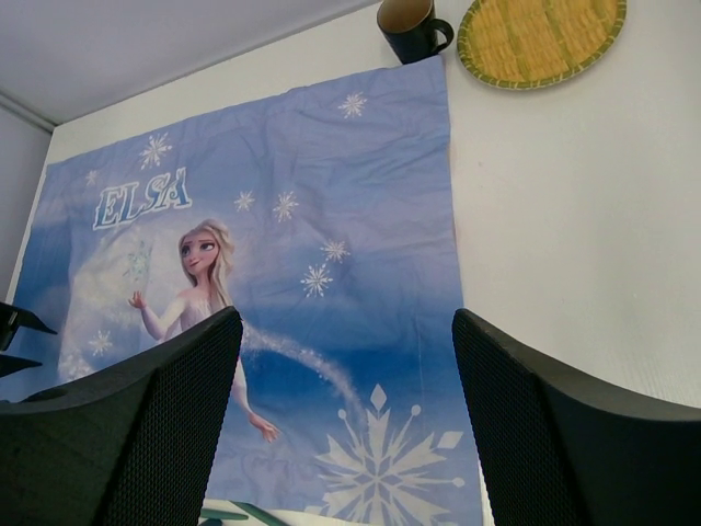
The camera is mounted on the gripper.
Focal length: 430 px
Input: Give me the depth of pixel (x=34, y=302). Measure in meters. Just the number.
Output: 0.741
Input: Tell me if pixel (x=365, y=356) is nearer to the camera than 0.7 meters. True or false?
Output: True.
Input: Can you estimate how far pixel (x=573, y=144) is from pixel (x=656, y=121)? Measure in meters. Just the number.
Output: 0.077
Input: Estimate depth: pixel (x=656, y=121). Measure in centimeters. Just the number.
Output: 42.4
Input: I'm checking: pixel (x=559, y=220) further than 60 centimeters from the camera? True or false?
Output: False.
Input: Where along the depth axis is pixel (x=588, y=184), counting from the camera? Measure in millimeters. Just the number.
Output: 432
